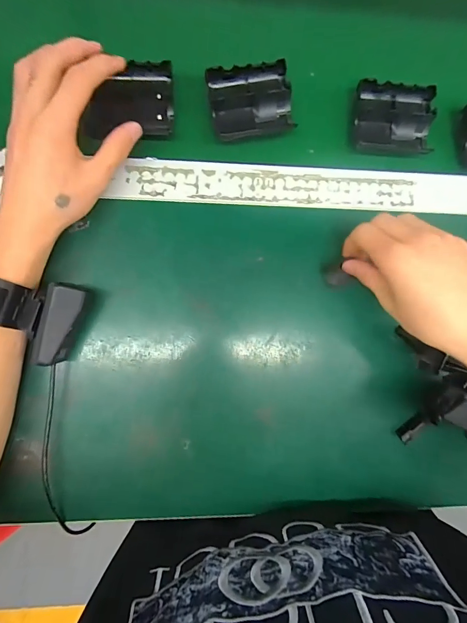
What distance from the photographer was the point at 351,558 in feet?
0.773

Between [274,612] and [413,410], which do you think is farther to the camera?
[413,410]

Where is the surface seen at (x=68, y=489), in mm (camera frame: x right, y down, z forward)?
(-150, 162, 316)

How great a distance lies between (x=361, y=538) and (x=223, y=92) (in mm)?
408

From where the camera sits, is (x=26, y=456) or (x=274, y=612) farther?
(x=26, y=456)

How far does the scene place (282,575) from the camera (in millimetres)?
233

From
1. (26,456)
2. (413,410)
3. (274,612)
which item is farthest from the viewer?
(413,410)

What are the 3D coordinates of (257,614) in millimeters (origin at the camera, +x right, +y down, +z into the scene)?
(14, 181, 208)

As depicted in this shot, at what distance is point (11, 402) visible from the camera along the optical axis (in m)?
0.291

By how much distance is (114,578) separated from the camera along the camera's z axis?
27.3cm

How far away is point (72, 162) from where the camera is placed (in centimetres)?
27.7

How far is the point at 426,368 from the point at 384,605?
8.33 inches

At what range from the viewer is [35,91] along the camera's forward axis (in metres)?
0.260

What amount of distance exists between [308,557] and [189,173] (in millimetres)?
337

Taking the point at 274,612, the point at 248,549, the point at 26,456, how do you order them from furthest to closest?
the point at 26,456 > the point at 248,549 > the point at 274,612

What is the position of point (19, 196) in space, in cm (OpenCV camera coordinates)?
(-16.6, -9.0, 27.0)

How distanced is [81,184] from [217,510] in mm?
313

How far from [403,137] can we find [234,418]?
33.5 cm

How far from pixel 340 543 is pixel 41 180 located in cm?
35.1

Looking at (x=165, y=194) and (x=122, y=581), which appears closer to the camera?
(x=122, y=581)

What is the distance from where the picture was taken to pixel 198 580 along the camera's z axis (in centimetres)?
24.5

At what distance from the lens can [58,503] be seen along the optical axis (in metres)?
0.311

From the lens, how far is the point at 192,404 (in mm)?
339
